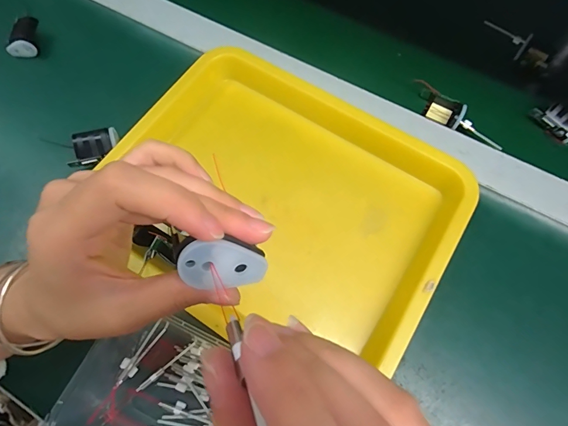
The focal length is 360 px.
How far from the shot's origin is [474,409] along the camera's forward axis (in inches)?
11.95

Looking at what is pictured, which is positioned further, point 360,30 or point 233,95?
point 360,30

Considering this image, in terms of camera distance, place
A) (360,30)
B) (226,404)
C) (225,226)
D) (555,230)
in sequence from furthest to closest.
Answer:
1. (360,30)
2. (555,230)
3. (225,226)
4. (226,404)

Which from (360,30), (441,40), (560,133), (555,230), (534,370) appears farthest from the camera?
(441,40)

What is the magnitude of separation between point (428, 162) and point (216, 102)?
0.235m

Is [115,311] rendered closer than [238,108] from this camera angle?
Yes

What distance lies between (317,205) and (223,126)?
0.444ft

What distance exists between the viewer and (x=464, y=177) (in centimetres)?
34.5

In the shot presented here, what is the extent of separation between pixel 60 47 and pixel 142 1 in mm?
124

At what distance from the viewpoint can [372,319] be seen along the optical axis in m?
0.329

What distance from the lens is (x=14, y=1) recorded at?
45.7 centimetres

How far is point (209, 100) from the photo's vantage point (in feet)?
1.303

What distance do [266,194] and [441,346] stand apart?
0.716ft

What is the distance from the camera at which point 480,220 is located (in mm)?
364

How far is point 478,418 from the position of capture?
0.989 feet

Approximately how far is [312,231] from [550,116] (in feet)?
0.980

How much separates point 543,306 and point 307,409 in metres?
0.355

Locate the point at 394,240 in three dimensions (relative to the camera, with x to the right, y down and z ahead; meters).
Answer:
(0.107, 0.027, 0.348)

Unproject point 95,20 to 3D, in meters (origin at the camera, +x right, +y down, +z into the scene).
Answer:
(-0.238, -0.242, 0.450)

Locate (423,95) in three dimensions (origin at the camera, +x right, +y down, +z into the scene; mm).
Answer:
(164, -138, 422)

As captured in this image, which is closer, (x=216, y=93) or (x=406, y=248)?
(x=406, y=248)

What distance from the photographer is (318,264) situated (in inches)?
13.95

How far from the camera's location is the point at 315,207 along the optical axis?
36.6 cm
